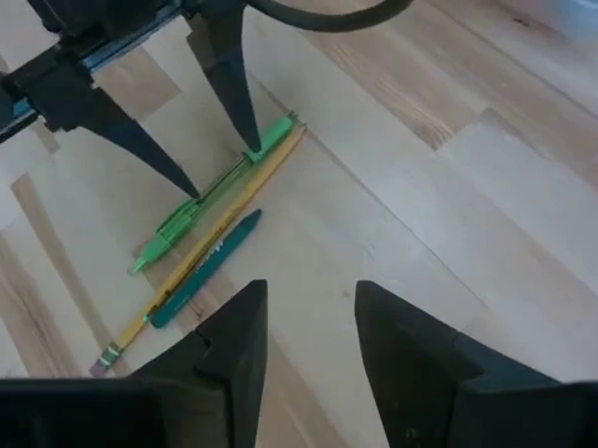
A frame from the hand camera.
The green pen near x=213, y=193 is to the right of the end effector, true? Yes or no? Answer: no
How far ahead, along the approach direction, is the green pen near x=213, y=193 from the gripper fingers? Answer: 14.5 centimetres forward.
